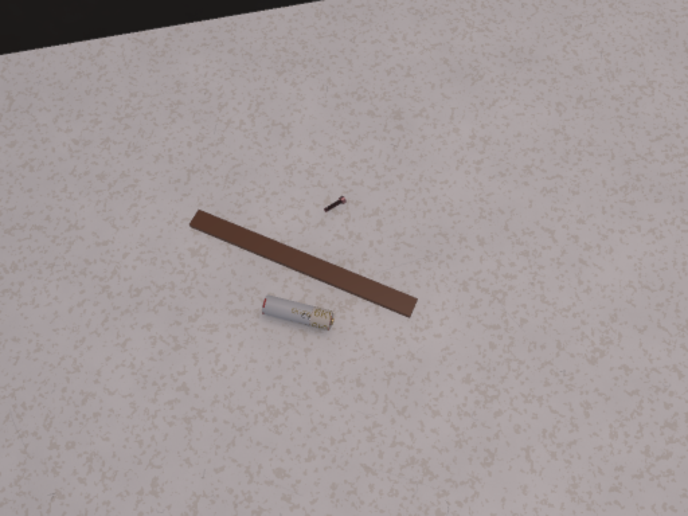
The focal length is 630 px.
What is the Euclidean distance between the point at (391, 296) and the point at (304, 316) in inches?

2.6

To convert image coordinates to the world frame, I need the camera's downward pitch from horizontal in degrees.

64

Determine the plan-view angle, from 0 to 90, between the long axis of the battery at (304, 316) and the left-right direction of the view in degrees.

15

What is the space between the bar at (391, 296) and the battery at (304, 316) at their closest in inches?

0.8

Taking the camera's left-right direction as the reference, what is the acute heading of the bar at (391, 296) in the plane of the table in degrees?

24

